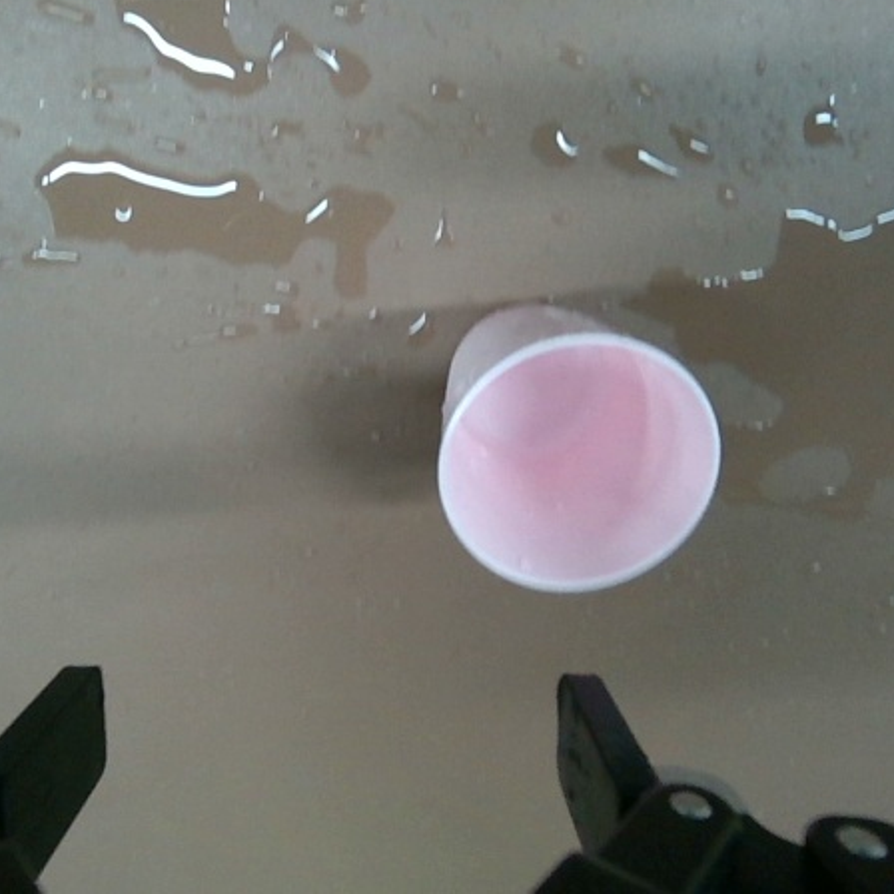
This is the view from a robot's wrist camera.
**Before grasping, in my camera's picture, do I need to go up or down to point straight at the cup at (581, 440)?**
up

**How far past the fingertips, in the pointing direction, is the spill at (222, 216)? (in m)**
0.115 m

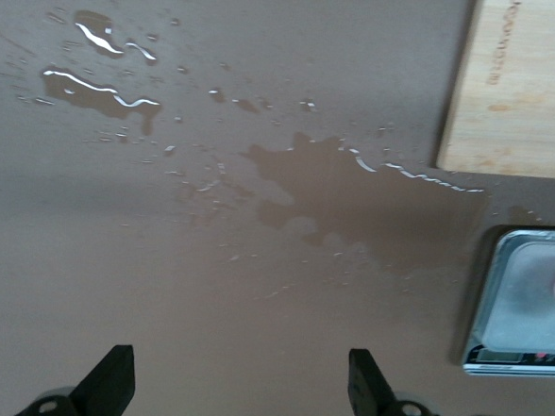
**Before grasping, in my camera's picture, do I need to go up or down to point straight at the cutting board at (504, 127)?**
up

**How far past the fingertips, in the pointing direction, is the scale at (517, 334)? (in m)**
0.256 m

